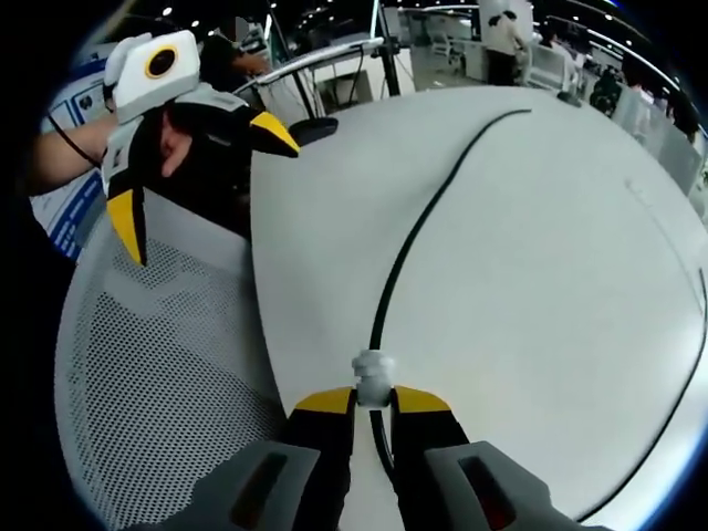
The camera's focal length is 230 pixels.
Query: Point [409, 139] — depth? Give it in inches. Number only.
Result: 11.5
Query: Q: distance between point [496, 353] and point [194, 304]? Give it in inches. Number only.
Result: 9.8
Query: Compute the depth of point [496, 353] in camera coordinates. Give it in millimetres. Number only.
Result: 138
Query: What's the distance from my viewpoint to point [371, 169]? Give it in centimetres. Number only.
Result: 26.5
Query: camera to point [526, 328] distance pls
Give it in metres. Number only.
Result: 0.141
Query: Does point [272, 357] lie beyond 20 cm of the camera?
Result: No
